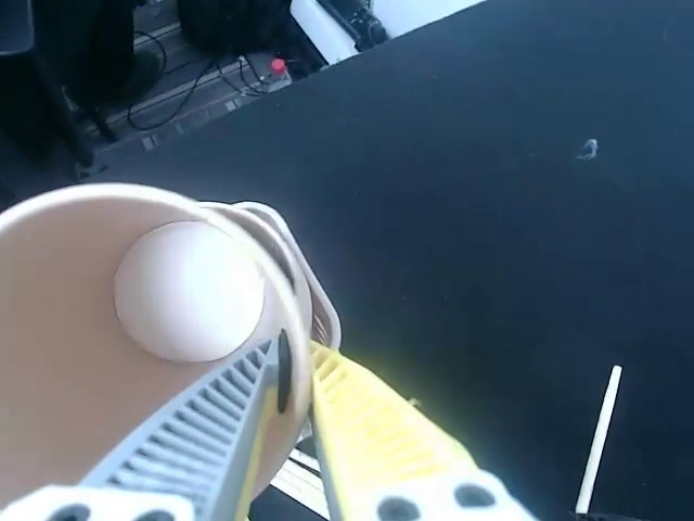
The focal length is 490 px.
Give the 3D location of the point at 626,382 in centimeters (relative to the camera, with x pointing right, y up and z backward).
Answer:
(17.8, -7.8, -30.2)

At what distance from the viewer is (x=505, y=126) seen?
0.367 metres

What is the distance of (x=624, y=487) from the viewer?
0.283 meters

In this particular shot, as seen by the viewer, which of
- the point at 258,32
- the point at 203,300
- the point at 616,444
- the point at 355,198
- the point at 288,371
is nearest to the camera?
the point at 288,371

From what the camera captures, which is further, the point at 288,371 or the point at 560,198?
the point at 560,198

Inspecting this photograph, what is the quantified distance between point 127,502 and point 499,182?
0.330 meters

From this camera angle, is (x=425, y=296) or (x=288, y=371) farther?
(x=425, y=296)

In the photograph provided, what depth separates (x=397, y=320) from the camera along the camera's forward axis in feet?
1.062

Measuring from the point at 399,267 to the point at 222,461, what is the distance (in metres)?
0.262

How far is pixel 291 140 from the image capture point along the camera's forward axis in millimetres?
377

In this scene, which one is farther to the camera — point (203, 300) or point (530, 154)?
point (530, 154)

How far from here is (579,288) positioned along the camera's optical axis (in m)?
0.323

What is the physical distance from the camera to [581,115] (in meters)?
0.366

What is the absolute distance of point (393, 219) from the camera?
1.141ft

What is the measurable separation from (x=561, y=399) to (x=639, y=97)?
9.23 inches

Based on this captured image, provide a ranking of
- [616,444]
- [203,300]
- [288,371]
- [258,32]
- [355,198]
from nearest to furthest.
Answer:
1. [288,371]
2. [203,300]
3. [616,444]
4. [355,198]
5. [258,32]

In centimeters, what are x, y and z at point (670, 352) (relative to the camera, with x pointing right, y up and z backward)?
(20.8, -6.1, -30.6)

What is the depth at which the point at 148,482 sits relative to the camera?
2.99 inches

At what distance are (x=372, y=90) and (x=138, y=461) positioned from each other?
13.87 inches

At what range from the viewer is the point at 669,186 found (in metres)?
0.343

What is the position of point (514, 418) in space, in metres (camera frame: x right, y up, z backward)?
(0.109, -0.099, -0.299)

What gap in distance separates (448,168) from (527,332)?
12.7 cm

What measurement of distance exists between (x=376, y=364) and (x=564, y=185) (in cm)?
18.2
